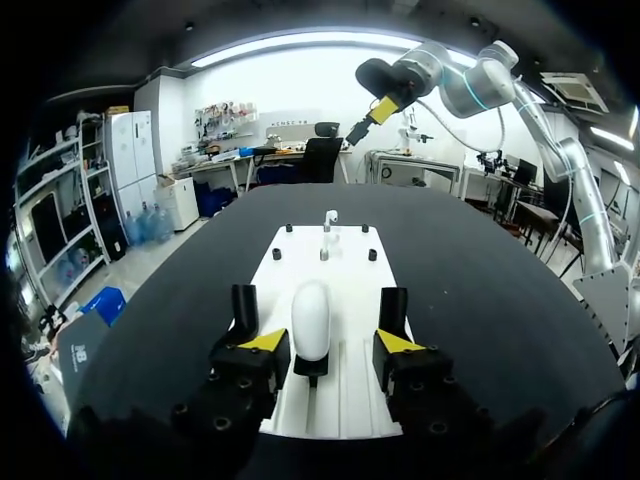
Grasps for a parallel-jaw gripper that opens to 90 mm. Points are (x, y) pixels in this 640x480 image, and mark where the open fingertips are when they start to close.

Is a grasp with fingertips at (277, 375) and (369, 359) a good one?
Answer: No

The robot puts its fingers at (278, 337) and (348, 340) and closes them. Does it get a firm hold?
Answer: Yes

